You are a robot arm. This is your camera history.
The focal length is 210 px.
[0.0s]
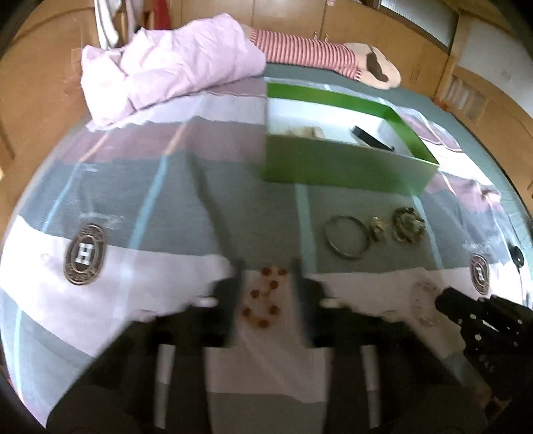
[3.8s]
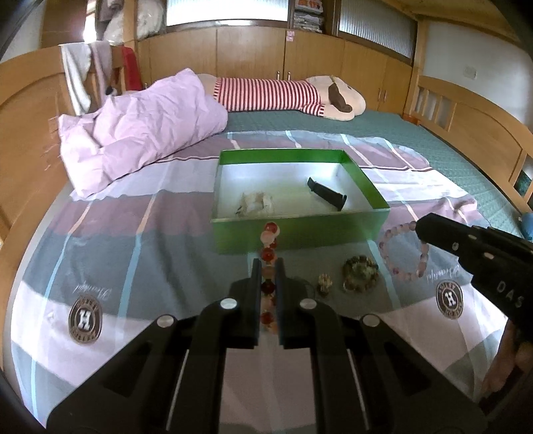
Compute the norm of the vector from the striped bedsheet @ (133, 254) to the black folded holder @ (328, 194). approx. 37.0 centimeters
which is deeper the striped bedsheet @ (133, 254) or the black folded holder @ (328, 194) the black folded holder
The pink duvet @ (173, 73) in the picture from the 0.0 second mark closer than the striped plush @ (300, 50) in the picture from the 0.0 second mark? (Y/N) Y
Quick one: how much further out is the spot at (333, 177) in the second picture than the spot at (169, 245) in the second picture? approx. 15.7 centimeters
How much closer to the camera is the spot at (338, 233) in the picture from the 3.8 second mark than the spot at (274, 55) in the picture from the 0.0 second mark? 40.4 centimeters
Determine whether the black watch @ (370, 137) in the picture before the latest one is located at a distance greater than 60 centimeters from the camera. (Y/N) N
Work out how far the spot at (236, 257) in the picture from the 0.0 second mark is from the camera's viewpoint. approx. 19.8 centimeters
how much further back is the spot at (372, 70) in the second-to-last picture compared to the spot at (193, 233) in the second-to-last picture approx. 47.9 centimeters
